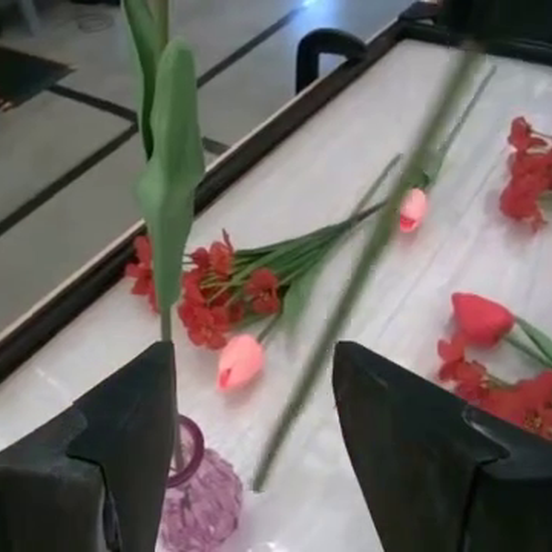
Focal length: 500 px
how far from the red tulip at (485, 319) are the gripper tips right now
[centimetres] Tell me briefly.
=> About 31 centimeters from the red tulip at (485, 319).
How far off is the purple vase at (201, 503) from the fingertips in each gripper direction in centimetres? Tell me briefly.
=> It's 1 centimeter left, 15 centimeters down and 11 centimeters forward.
